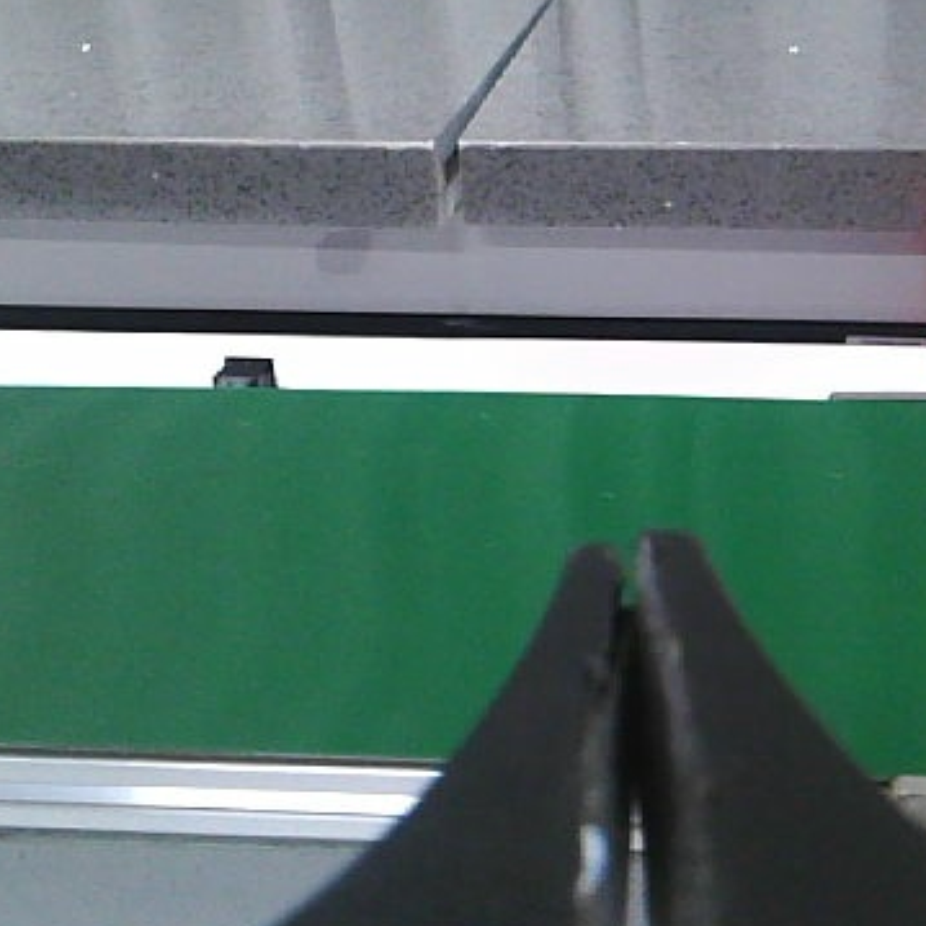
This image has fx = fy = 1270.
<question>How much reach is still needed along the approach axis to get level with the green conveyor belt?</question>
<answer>0.174 m</answer>
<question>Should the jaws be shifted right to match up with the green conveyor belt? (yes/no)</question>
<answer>no</answer>
